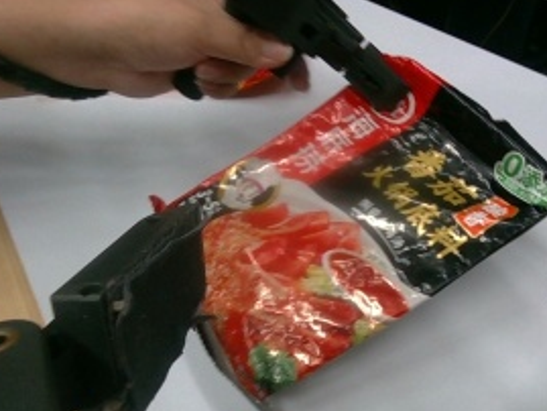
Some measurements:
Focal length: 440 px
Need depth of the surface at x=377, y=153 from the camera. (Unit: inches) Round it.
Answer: About 10 inches from the camera.
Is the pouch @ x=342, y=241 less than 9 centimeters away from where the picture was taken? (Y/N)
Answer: N
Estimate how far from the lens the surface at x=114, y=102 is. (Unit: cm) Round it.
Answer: 45 centimeters or so.
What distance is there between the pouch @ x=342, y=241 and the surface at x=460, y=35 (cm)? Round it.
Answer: I get 149 centimeters.
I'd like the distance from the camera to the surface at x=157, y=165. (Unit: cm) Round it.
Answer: Estimated at 37 centimeters.
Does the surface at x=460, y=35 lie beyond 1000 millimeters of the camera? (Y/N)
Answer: Y
